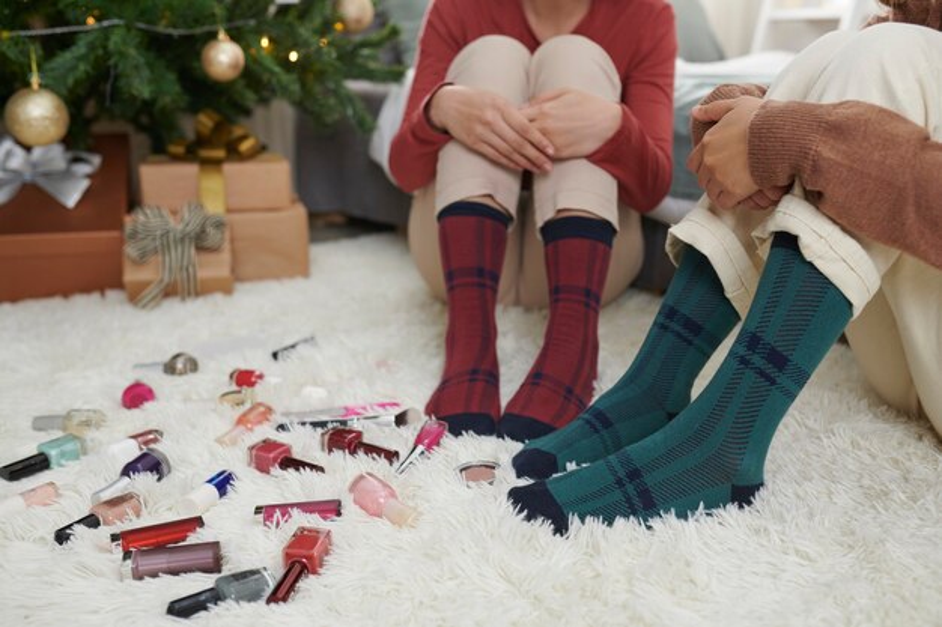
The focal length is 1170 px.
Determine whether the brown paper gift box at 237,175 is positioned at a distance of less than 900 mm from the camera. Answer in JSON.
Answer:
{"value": false}
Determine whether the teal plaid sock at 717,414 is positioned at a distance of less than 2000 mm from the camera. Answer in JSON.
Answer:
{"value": true}
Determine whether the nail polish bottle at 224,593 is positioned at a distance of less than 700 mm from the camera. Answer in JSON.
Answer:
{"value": false}
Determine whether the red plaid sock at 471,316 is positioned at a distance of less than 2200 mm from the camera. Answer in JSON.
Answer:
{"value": true}
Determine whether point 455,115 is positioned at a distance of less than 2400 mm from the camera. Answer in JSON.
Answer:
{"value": true}
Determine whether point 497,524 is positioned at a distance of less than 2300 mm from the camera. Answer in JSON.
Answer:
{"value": true}
